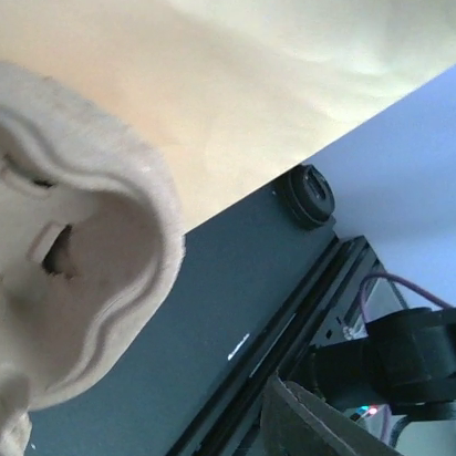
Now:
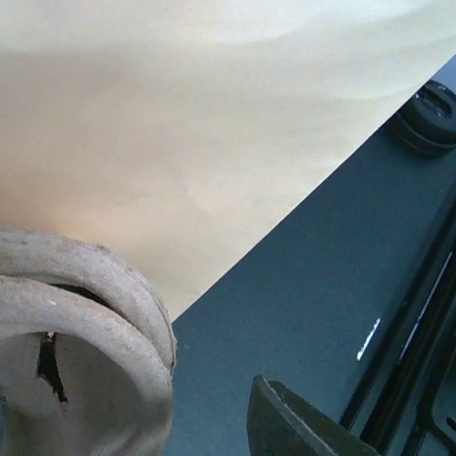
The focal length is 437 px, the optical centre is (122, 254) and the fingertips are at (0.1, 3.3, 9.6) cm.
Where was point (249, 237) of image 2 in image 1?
[223, 202]
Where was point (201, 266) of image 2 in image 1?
[186, 211]
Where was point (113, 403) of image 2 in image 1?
[131, 270]
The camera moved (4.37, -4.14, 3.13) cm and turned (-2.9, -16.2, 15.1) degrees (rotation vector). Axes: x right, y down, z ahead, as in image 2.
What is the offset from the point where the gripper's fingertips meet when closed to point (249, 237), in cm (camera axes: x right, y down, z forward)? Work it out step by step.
Same point in image 1: (223, 202)
Lens distortion: small
Without the rotation = (223, 202) rotated by (2.9, 16.2, -15.1) degrees = (343, 127)
Shift in y = 127 − 237 = -110 px
Pixels from centre = 127 − 254 = -127 px
Depth = (focal length × move down − pixels from centre × move ahead) / shift = (437 × (-4.14) − (-127) × 3.13) / (-110) = (-1809.18 − (-397.51)) / (-110) = -1411.67 / (-110) = 12.8 cm
Right of the camera = (x − centre x) × depth / focal length = (249 − 122) × 12.8 / 437 = 3.7 cm
Down from the camera = (y − centre y) × depth / focal length = (237 − 254) × 12.8 / 437 = -0.5 cm
Offset = (right, down, depth) − fingertips = (3.7, -0.5, 12.8) − (0.1, 3.3, 9.6) = (3.6, -3.8, 3.2) cm
Between the fingers? no
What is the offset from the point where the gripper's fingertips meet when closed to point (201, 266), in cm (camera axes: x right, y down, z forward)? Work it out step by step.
Same point in image 1: (186, 211)
Lens distortion: small
Without the rotation = (186, 211) rotated by (2.9, 16.2, -15.1) degrees = (303, 150)
Shift in y = 150 − 266 = -116 px
Pixels from centre = 150 − 254 = -104 px
Depth = (focal length × move down − pixels from centre × move ahead) / shift = (437 × (-4.14) − (-104) × 3.13) / (-116) = (-1809.18 − (-325.52)) / (-116) = -1483.66 / (-116) = 12.8 cm
Right of the camera = (x − centre x) × depth / focal length = (201 − 122) × 12.8 / 437 = 2.3 cm
Down from the camera = (y − centre y) × depth / focal length = (266 − 254) × 12.8 / 437 = 0.4 cm
Offset = (right, down, depth) − fingertips = (2.3, 0.4, 12.8) − (0.1, 3.3, 9.6) = (2.2, -2.9, 3.2) cm
Between the fingers? no
